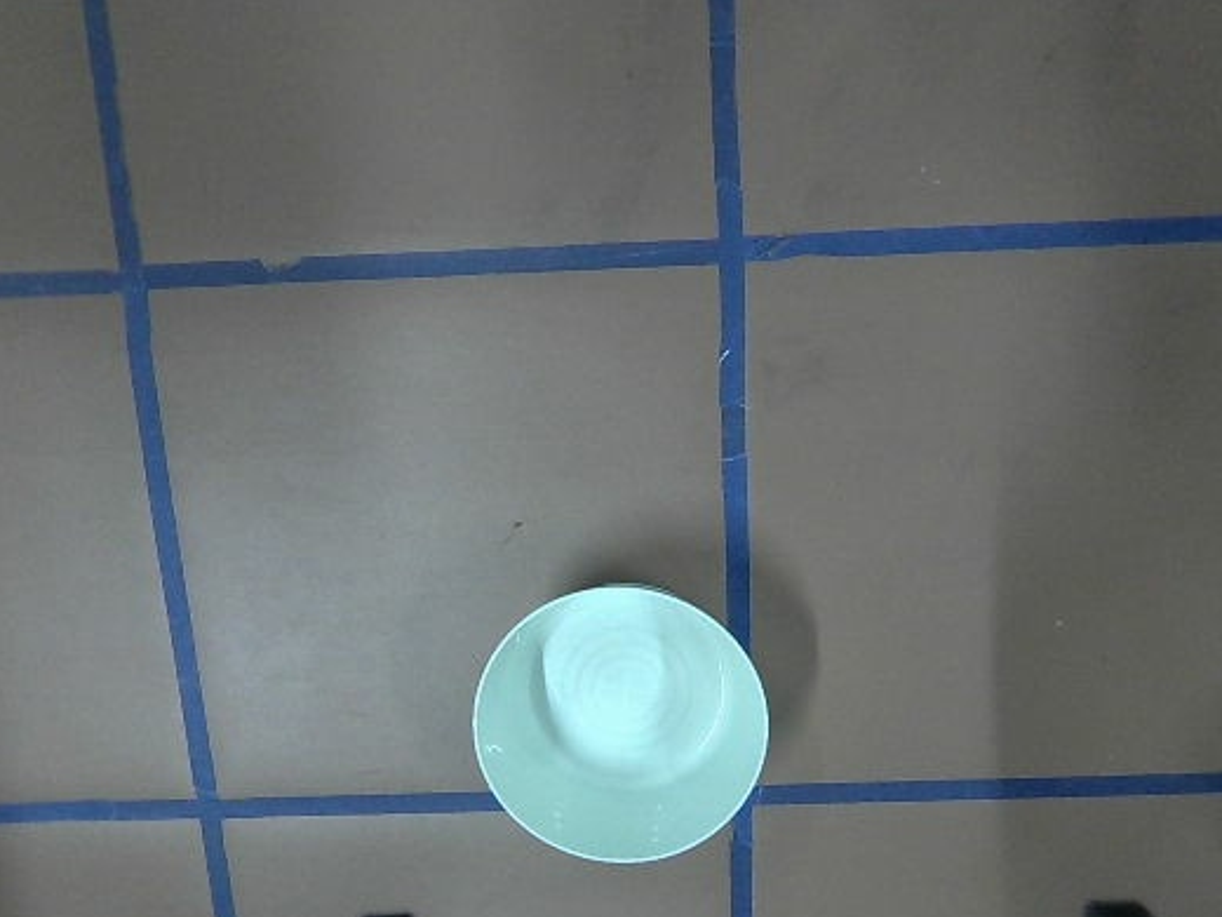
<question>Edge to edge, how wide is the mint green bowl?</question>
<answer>It measures about 12.0 cm.</answer>
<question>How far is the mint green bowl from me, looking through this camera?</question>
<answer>The mint green bowl sits about 48.3 cm away.</answer>
